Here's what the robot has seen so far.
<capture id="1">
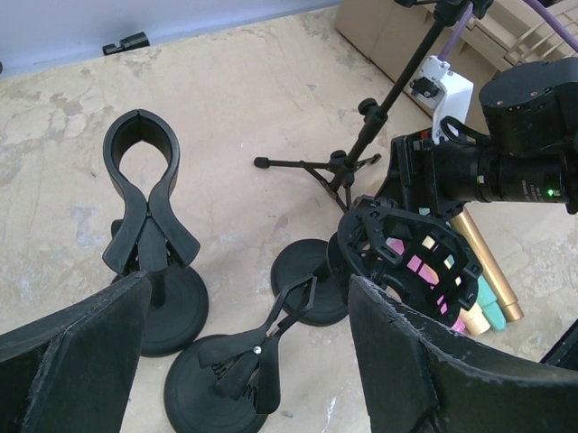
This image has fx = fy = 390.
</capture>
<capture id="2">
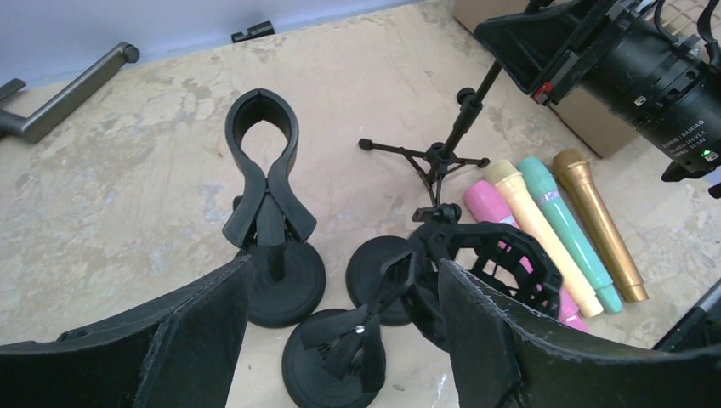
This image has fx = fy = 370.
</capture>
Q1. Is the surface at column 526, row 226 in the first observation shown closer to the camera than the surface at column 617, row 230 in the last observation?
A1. no

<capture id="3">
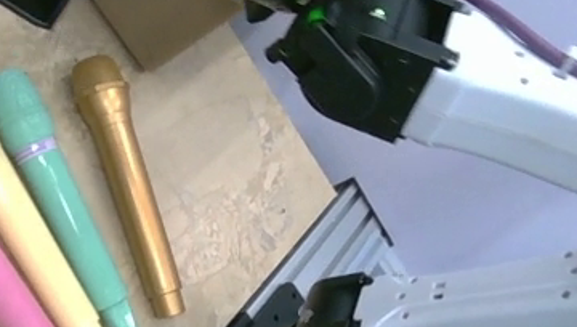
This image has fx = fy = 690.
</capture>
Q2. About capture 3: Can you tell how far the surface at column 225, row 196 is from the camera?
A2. 70.2 centimetres

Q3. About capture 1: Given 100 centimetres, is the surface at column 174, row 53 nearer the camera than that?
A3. yes

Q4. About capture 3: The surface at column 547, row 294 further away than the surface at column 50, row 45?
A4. no

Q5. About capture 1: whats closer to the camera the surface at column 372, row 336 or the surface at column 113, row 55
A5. the surface at column 372, row 336

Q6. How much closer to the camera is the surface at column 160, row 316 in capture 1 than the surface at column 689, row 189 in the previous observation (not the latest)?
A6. 22.4 centimetres

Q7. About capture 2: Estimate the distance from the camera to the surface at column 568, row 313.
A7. 43.9 centimetres

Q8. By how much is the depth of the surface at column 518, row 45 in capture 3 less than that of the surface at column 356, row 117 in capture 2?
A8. 18.8 centimetres

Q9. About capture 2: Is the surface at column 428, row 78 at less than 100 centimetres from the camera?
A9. yes

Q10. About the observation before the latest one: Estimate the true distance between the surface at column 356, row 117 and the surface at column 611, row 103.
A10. 35.5 centimetres

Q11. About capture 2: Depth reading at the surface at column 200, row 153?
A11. 48.1 centimetres

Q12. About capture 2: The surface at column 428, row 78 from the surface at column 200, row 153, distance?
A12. 39.3 centimetres

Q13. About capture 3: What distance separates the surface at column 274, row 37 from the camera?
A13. 85.1 centimetres

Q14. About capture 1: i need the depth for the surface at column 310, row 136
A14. 60.5 centimetres

